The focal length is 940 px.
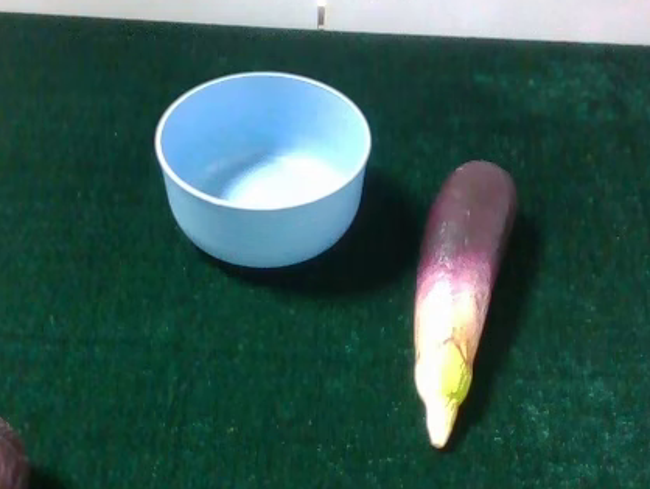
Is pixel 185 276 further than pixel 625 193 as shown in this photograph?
No

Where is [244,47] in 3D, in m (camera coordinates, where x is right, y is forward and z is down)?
(-0.056, 0.666, -0.137)

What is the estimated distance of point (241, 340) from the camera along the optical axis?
48.4cm

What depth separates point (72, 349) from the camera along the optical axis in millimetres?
476

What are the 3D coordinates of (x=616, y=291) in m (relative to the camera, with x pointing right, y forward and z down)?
(0.159, 0.518, 0.026)

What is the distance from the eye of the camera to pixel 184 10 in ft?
2.269

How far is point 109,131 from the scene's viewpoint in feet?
1.952

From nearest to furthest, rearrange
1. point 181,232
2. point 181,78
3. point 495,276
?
point 495,276
point 181,232
point 181,78

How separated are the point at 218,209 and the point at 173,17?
0.271 metres

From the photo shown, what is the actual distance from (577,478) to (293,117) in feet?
0.854

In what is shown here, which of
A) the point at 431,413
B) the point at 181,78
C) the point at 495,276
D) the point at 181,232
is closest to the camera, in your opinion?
the point at 431,413

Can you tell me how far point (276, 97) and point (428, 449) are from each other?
227mm

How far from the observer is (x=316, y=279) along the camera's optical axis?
0.515m

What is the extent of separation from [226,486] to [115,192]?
20.7 cm

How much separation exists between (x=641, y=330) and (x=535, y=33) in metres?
0.282

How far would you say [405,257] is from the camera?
20.83 inches

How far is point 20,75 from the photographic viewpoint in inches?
24.88

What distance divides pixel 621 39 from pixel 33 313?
462 millimetres

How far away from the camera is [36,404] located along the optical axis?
45.2 centimetres

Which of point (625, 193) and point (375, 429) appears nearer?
point (375, 429)

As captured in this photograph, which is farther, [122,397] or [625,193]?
[625,193]

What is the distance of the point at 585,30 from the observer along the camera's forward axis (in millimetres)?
696

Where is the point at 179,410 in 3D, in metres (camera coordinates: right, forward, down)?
(-0.070, 0.452, 0.080)
